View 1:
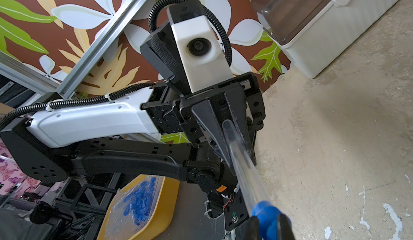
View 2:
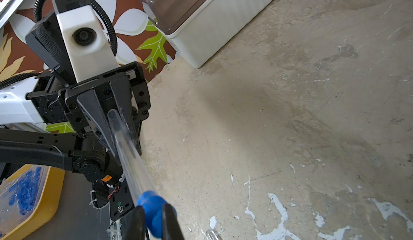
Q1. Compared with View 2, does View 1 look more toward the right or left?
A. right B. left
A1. B.

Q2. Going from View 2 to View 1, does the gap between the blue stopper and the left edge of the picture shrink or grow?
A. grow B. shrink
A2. A.

